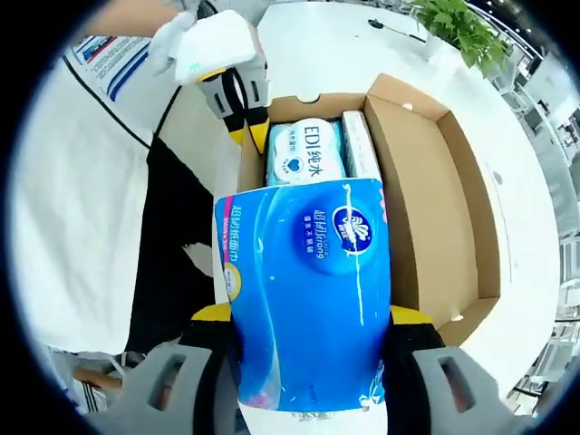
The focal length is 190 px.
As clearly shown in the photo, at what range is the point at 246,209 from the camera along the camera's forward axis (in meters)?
0.09

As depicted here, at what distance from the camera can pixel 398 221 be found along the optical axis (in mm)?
177

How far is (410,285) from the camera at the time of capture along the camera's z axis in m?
0.15

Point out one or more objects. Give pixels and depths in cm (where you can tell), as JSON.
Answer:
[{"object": "wipes", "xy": [304, 149], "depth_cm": 21.4}, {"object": "box", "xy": [435, 198], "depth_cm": 18.1}, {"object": "blue soft tissue pack", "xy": [308, 281], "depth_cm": 8.2}, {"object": "green plant", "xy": [458, 27]}]

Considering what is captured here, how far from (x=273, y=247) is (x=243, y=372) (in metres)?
0.07

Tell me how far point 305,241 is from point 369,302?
42 mm

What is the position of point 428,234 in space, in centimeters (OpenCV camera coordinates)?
(12.4, 1.2, 16.3)

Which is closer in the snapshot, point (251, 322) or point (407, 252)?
point (251, 322)

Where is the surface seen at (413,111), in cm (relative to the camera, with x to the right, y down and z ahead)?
(16.8, -17.0, 22.2)

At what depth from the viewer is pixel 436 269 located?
0.16 metres

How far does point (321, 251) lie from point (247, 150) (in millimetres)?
170

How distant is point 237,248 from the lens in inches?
3.41

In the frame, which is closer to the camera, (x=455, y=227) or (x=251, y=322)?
(x=251, y=322)

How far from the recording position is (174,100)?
4.722ft

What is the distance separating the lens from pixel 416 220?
16.2 centimetres

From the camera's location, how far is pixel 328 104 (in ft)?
0.71

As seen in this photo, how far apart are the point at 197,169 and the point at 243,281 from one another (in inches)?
54.66

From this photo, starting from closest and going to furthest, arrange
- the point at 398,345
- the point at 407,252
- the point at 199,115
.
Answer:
1. the point at 398,345
2. the point at 407,252
3. the point at 199,115
